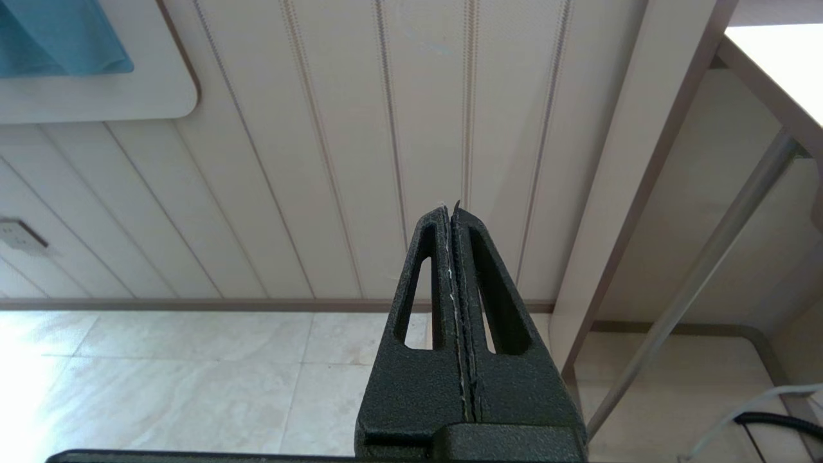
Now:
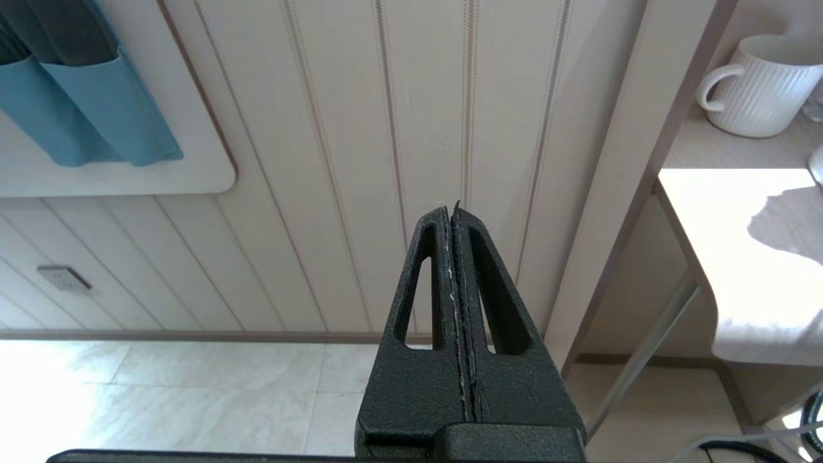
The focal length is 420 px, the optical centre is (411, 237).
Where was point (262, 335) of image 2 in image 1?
[242, 302]
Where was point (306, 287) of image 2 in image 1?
[288, 242]
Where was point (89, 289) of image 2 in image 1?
[45, 248]
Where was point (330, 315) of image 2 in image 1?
[317, 277]
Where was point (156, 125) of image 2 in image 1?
[94, 19]
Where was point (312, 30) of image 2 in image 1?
out of view
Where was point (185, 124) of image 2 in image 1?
[131, 20]
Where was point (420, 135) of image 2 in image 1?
[414, 36]
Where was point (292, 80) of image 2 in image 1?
out of view
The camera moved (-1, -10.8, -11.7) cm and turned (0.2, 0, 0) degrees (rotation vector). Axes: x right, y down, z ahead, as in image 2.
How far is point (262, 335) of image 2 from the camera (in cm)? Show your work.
Same point in image 1: (242, 302)
Lens distortion: small
With the camera's turn undone = (242, 302) rotated by (-0.2, 0, 0) degrees = (242, 304)
Parallax in y = 304 - 335 = -31 px
Pixels from centre = 304 - 237 = 67 px
Depth = (focal length * move down - pixels from centre * move ahead) / parallax = (420 * (-10.8) - 67 * (-11.7)) / (-31) = (-4536 - (-783.9)) / (-31) = -3752.1 / (-31) = 121.0 cm
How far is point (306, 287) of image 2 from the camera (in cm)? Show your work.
Same point in image 1: (288, 242)
Lens distortion: small
With the camera's turn undone = (288, 242) rotated by (-0.2, 0, 0) degrees = (288, 243)
Parallax in y = 243 - 287 = -44 px
Pixels from centre = 243 - 237 = 6 px
Depth = (focal length * move down - pixels from centre * move ahead) / parallax = (420 * (-10.8) - 6 * (-11.7)) / (-44) = (-4536 - (-70.2)) / (-44) = -4465.8 / (-44) = 101.5 cm
